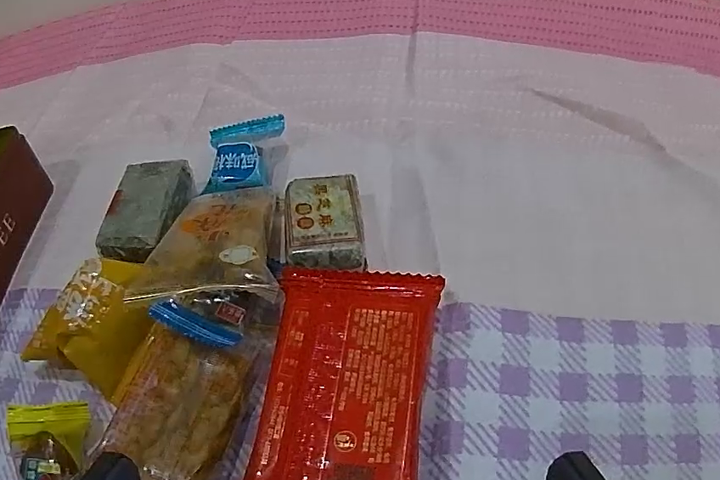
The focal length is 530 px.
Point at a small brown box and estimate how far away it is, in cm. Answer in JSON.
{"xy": [325, 221], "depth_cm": 21.6}
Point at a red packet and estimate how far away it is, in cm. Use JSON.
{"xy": [342, 413], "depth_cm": 16.5}
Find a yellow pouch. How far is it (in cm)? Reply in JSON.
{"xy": [87, 319], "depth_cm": 19.4}
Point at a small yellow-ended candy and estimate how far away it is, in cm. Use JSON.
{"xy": [45, 455], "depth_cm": 17.1}
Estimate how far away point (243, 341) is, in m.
0.195
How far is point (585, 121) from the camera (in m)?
0.274
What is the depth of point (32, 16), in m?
0.474
